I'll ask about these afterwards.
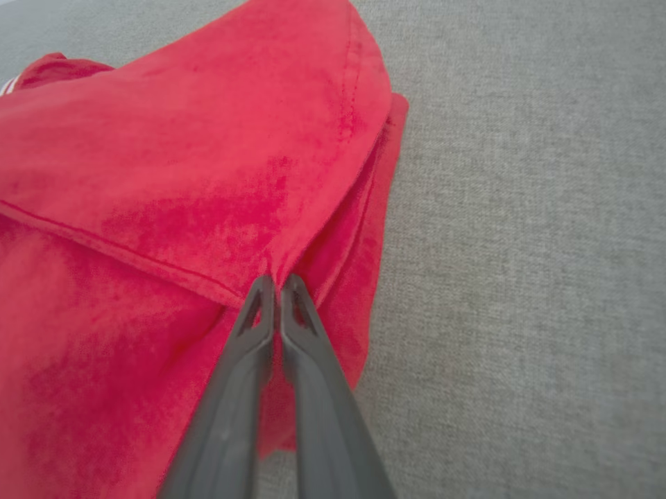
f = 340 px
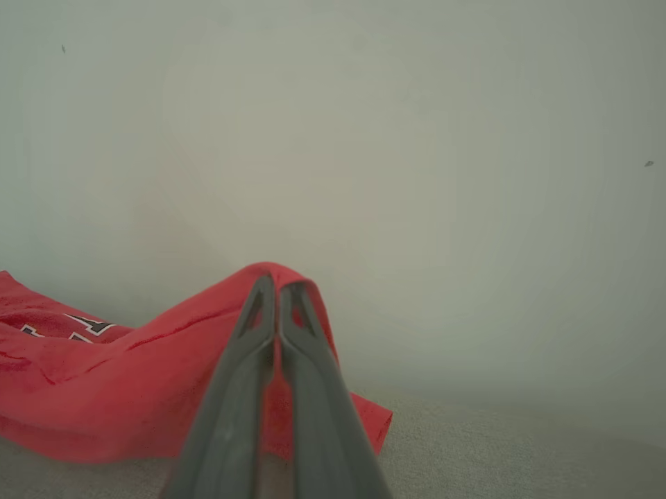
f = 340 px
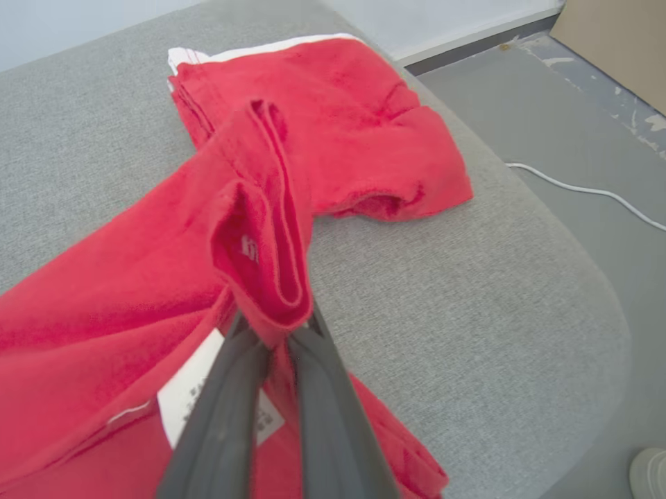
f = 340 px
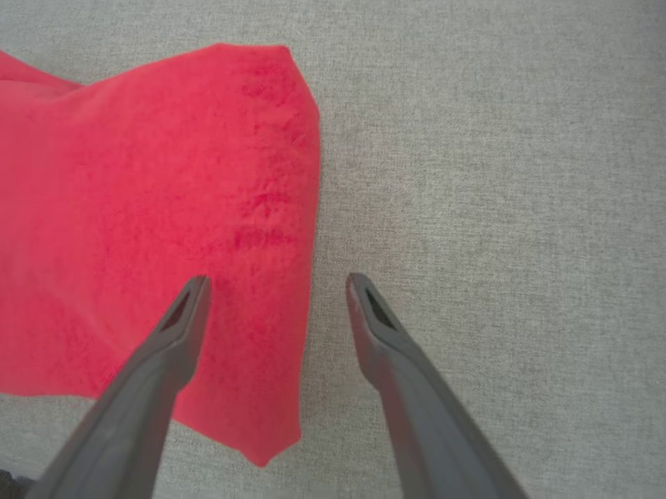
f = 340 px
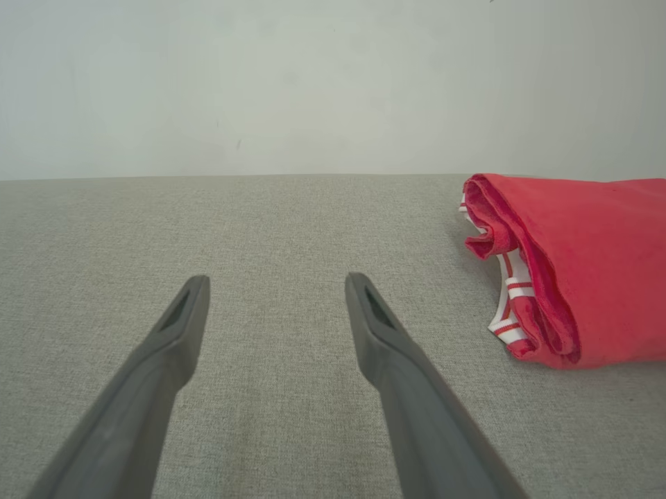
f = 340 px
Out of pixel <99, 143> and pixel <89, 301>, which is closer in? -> Pixel <89, 301> sits closer.
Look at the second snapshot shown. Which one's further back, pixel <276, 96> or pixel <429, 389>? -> Pixel <429, 389> sits farther back.
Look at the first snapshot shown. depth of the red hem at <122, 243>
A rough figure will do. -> 4 inches.
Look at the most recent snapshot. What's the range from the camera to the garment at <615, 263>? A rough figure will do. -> Roughly 8 inches.
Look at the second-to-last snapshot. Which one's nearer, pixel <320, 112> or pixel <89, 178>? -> Pixel <89, 178> is in front.
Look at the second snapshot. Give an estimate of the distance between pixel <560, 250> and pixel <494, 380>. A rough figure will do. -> Estimated: 6 inches.
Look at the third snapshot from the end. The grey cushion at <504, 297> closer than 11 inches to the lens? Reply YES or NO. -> YES
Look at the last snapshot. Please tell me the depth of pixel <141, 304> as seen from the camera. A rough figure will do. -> I'd estimate 9 inches.
